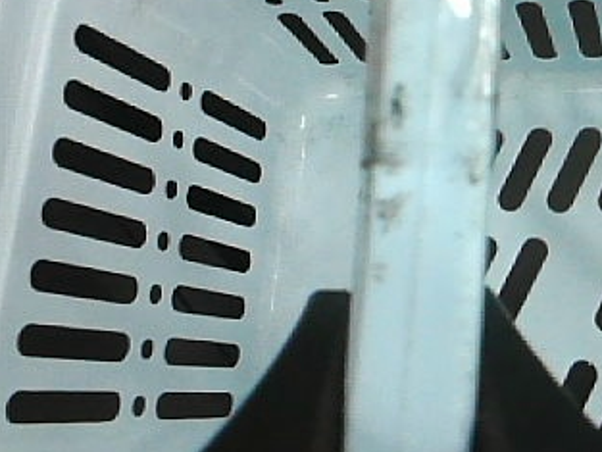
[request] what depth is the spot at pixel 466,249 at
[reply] Around 8.9 centimeters.
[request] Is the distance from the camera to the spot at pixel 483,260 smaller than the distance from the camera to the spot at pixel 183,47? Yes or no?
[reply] yes
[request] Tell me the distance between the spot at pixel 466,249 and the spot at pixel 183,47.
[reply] They're about 22.8 centimeters apart.
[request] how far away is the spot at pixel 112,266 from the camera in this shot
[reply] It's 30.0 centimeters away.
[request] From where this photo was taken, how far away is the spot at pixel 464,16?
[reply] Estimated at 8.9 centimeters.
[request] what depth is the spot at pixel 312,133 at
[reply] Somewhere near 36.8 centimeters.
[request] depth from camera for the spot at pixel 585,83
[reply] About 34.2 centimeters from the camera.
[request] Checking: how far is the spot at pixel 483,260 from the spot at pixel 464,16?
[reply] Around 2.4 centimeters, point to point.
